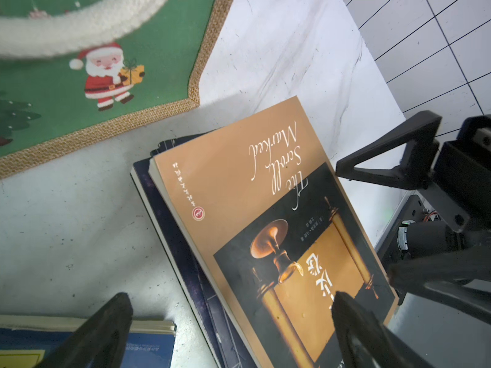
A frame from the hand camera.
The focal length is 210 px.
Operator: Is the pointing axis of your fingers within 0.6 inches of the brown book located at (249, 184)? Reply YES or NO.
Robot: NO
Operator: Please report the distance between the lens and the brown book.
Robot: 5.8 inches
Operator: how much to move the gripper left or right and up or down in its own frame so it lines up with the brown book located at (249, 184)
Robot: 0.6 inches right and 0.9 inches up
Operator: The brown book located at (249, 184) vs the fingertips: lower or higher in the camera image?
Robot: higher
